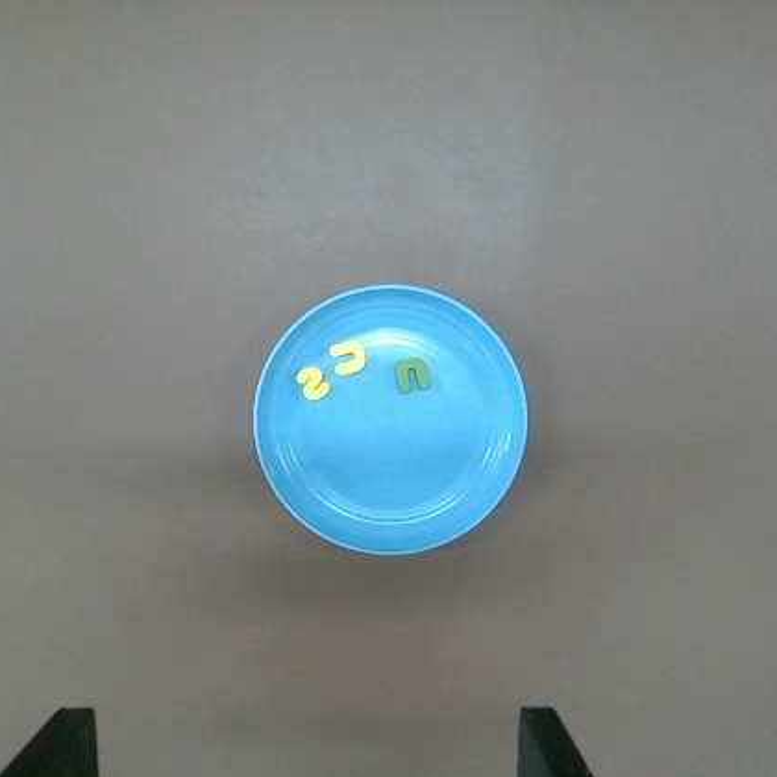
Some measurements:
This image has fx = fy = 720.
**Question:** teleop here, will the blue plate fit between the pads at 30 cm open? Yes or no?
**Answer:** Yes

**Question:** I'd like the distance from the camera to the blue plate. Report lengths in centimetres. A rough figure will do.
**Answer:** 53 cm

